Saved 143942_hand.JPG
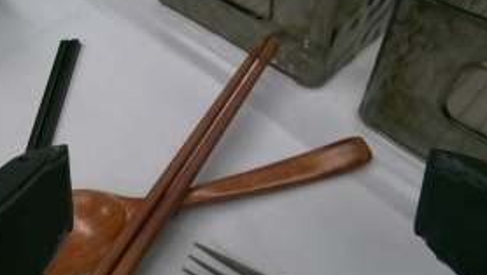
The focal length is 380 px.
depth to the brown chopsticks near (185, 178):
17.0 centimeters.
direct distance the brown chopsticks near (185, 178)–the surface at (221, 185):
1.7 centimeters.
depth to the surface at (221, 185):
17.5 centimeters.
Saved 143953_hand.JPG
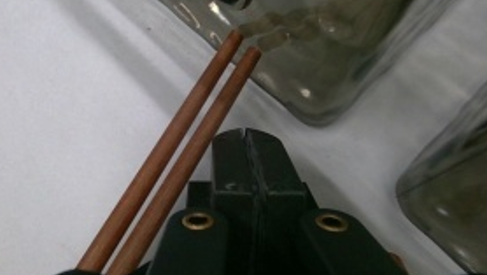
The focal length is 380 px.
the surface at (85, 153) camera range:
12.0 centimeters.
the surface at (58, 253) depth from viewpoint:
10.8 centimeters.
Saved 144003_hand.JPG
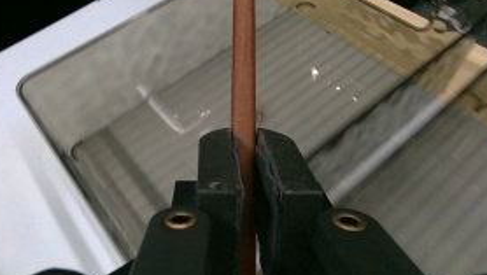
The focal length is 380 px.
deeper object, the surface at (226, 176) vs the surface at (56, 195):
The surface at (56, 195).
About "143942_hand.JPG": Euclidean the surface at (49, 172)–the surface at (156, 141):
13.0 centimeters.
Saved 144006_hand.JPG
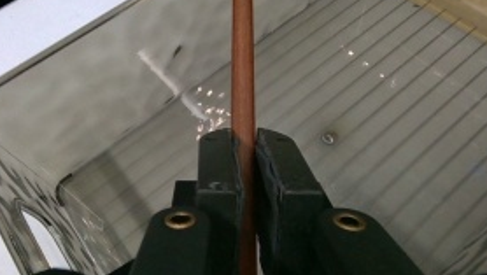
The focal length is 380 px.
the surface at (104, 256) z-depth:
17.5 centimeters.
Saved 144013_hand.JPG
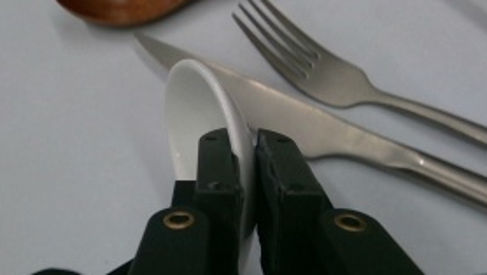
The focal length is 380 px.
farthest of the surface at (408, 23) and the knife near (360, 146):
The surface at (408, 23).
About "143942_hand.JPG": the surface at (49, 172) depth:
7.2 centimeters.
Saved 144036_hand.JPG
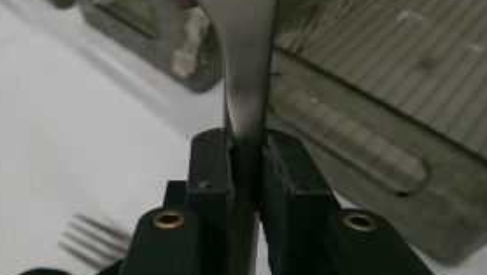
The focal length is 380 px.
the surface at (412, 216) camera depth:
18.6 centimeters.
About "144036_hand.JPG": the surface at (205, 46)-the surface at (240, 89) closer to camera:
The surface at (240, 89).
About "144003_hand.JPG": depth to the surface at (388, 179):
25.8 centimeters.
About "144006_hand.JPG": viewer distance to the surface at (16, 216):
11.8 centimeters.
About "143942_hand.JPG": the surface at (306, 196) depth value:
18.0 centimeters.
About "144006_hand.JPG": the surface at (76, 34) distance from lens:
14.4 centimeters.
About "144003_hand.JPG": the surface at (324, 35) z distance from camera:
33.6 centimeters.
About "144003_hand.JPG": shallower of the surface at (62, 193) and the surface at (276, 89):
The surface at (62, 193).
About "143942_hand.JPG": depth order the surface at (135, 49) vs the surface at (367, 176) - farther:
The surface at (135, 49).
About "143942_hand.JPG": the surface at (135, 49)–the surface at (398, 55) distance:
16.2 centimeters.
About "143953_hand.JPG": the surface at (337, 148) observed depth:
12.3 centimeters.
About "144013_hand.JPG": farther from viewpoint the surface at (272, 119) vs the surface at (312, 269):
The surface at (272, 119).
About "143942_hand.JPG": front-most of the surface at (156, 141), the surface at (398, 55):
The surface at (398, 55).
